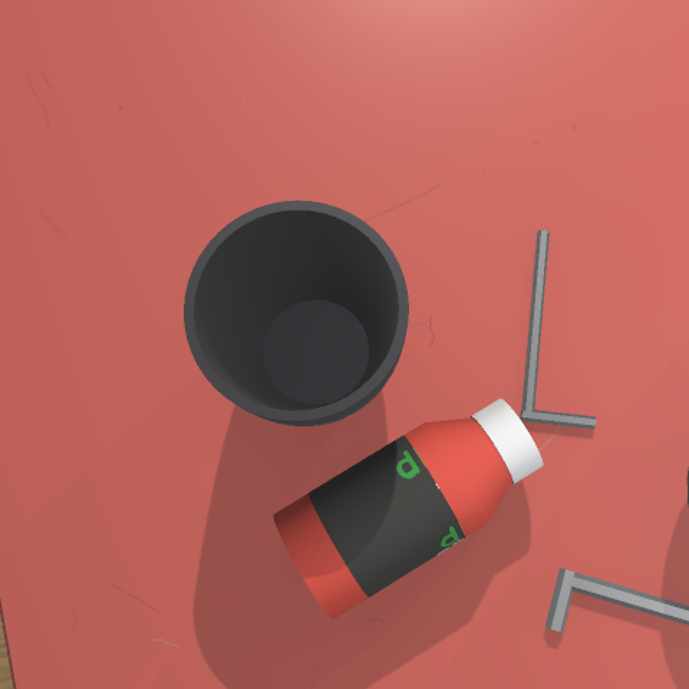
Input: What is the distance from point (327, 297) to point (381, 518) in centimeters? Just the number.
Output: 10
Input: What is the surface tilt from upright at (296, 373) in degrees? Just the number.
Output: 90
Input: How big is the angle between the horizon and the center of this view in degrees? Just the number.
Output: 80
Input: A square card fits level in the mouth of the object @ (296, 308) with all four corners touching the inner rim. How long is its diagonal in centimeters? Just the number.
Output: 6
